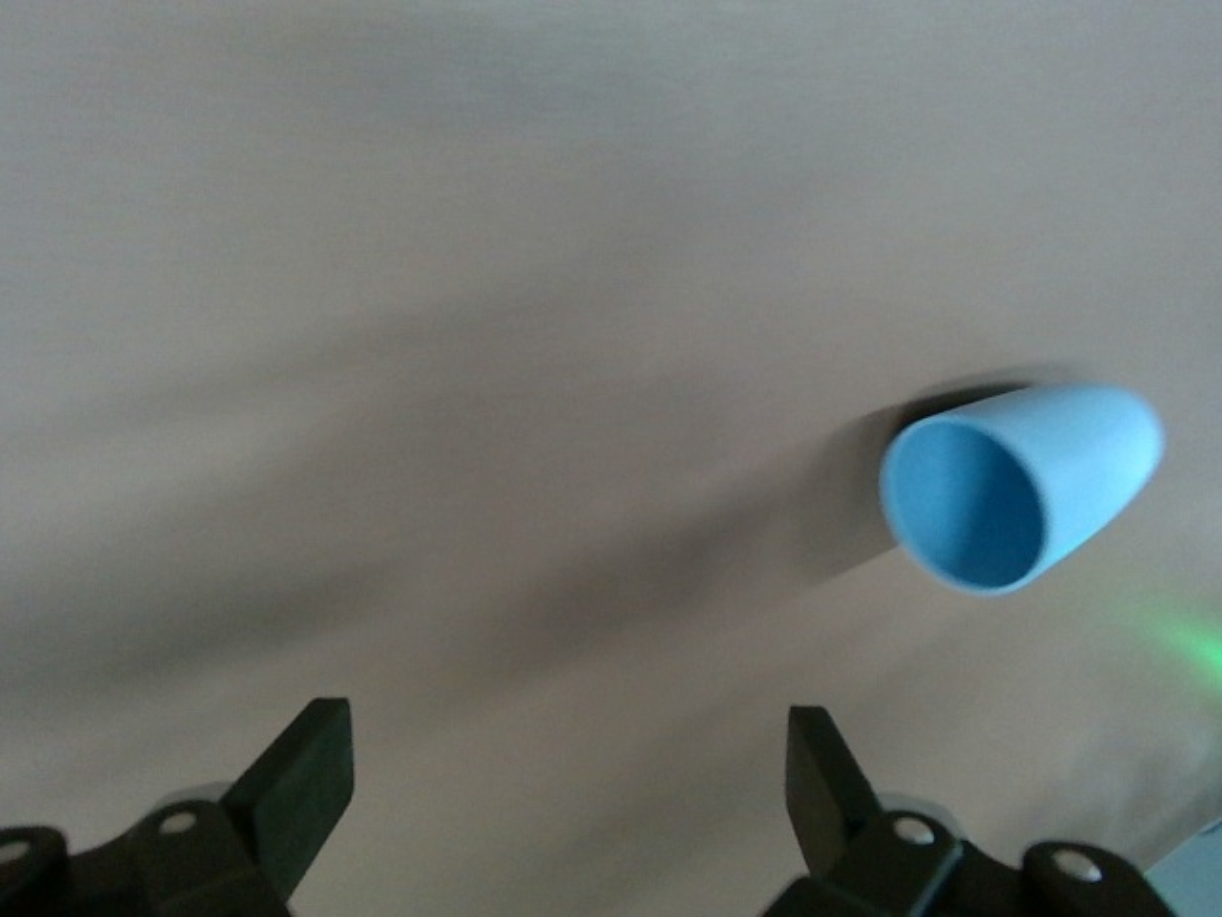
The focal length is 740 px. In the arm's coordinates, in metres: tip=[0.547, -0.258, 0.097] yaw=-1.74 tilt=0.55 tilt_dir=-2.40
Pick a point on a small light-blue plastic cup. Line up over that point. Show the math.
Small light-blue plastic cup: pixel (995, 486)
Where the gripper would land: (455, 548)
Gap right in the image ≈ 0.233 m
Gap up in the image ≈ -0.019 m, after correcting for the viewing angle (in raw pixels, the point is above the landing spot)
Image right, in the arm's axes = (cos(yaw), sin(yaw)) = (cos(-1.74), sin(-1.74)) = (-0.168, -0.986)
Image up, in the arm's axes = (-sin(yaw), cos(yaw)) = (0.986, -0.168)
Move = gap right × image right + gap up × image up = 0.233 × (-0.168, -0.986) + (-0.019) × (0.986, -0.168) = (-0.058, -0.227) m
Target = tip + move = (0.547, -0.258) + (-0.058, -0.227) = (0.489, -0.485) m
Distance to move = √((-0.058)² + (-0.227)²) = 0.234 m
Lined up before moving (within 0.02 m)? 0.234 ≥ 0.02, so no
